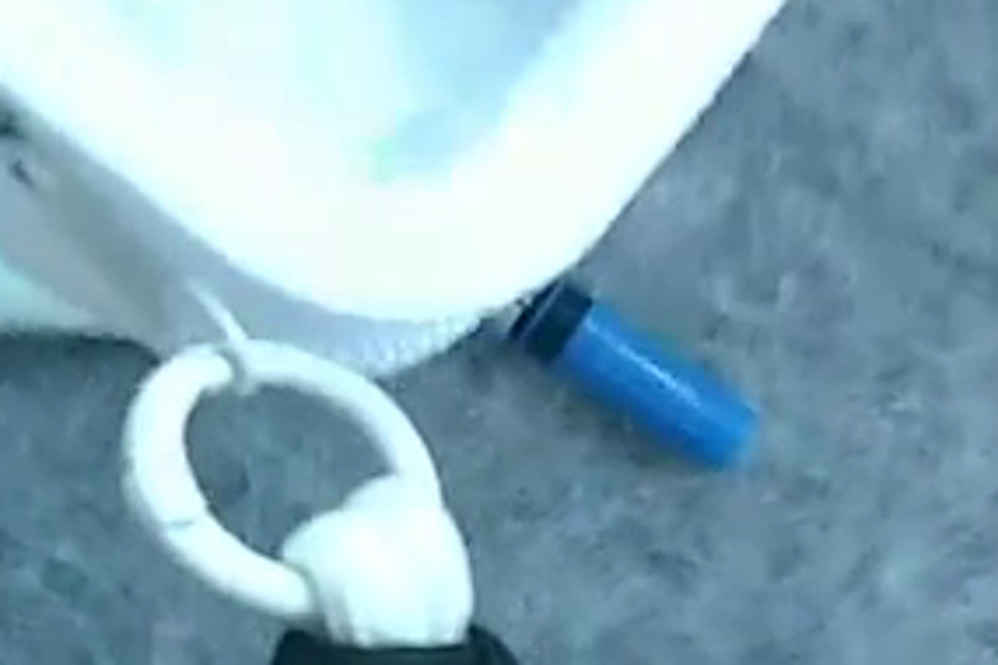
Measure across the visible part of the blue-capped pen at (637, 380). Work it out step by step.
True size ~ 1.1 cm
Endpoints: (613, 416), (662, 343)
Apparent size = sqrt((662 - 613)**2 + (416 - 343)**2) = 88 px
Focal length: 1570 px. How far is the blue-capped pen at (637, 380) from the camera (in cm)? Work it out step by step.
Distance from the camera = focal length * true size / apparent size = 1570 * 1.1 / 88 = 19.6 cm
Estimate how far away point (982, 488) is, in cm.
20.0
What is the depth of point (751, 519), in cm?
20.0
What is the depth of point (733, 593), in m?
0.200
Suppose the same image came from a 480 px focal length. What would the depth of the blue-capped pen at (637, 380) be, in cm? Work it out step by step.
Distance from the camera = focal length * true size / apparent size = 480 * 1.1 / 88 = 6.0 cm
